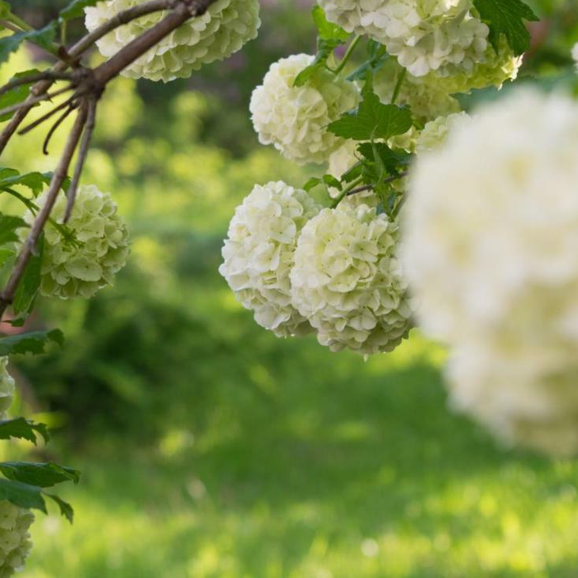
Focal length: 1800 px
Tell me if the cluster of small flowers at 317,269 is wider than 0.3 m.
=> nope
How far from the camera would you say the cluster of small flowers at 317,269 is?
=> I'd estimate 89.2 cm.
